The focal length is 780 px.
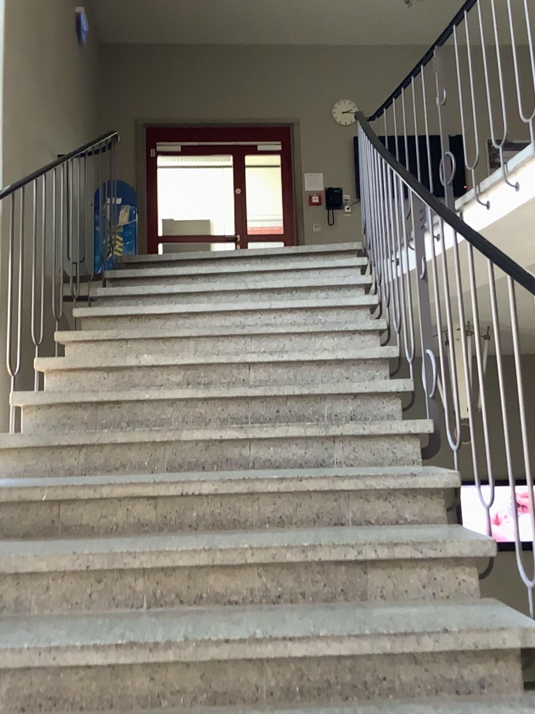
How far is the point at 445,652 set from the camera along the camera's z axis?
188cm

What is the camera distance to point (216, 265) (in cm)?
479

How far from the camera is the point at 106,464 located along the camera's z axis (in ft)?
9.14

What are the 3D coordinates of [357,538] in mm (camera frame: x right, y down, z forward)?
(250, 508, 2249)

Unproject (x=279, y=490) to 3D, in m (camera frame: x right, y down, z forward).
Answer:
(0.04, 0.43, 2.54)

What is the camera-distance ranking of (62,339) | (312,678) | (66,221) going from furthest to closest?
(66,221) > (62,339) > (312,678)

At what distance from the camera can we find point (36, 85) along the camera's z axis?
4.65 meters

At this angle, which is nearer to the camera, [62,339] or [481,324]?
[481,324]

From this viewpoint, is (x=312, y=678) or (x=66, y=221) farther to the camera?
(x=66, y=221)

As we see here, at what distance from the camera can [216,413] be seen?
303cm

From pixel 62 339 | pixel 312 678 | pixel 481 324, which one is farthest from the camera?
pixel 62 339

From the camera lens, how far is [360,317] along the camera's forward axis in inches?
158

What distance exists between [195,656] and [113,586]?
39cm

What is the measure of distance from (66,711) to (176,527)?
729 mm

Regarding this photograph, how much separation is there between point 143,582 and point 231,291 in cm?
242

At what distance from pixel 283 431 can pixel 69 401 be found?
894mm

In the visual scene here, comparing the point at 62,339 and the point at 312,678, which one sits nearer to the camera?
the point at 312,678

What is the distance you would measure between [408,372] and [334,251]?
1.80 meters

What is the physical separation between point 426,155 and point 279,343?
5.15 feet

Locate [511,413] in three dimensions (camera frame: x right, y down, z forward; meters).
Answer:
(0.63, 0.14, 2.06)

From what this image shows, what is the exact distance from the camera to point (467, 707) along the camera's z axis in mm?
1817

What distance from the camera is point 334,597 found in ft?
7.10

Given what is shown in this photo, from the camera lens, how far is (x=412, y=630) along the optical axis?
1904 mm
